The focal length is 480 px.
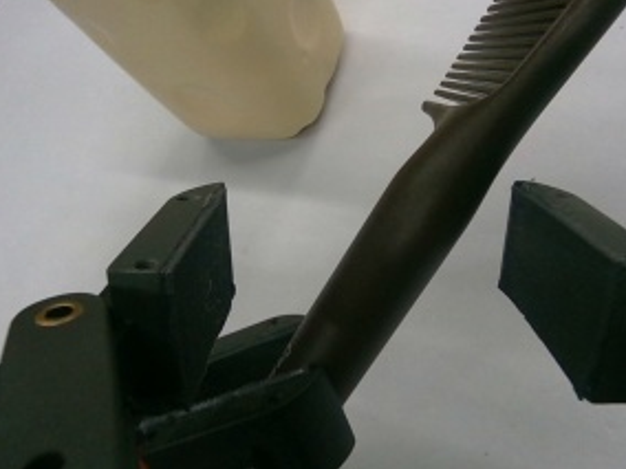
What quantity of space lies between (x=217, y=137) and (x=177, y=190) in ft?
0.124

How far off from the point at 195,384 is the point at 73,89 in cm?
34.1

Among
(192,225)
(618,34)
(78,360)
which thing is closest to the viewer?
(78,360)

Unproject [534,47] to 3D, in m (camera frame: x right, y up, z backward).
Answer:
(0.043, 0.036, -0.090)

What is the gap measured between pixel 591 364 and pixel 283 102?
0.178 m

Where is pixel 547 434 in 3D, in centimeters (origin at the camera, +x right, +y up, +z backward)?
(7.8, -6.7, -15.6)

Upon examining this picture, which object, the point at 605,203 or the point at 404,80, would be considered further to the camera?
the point at 404,80

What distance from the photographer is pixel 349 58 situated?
0.856 feet

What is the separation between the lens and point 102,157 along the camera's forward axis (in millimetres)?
314

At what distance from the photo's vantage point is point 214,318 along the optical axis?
0.094m

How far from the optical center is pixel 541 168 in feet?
0.631

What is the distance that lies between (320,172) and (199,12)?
93mm

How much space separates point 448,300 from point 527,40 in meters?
0.114

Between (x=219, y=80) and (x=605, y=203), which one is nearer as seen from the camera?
(x=605, y=203)

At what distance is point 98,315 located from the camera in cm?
7.1

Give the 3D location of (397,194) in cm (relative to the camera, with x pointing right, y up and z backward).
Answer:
(1.7, 0.8, -9.7)

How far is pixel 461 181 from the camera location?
93 millimetres

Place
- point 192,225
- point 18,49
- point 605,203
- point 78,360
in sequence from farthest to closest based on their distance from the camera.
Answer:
point 18,49 > point 605,203 > point 192,225 > point 78,360

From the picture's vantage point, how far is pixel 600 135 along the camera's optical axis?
0.187m

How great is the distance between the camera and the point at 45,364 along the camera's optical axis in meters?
0.063

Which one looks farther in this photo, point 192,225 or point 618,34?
point 618,34

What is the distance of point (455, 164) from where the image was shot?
93 mm

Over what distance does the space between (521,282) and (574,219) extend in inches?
0.78
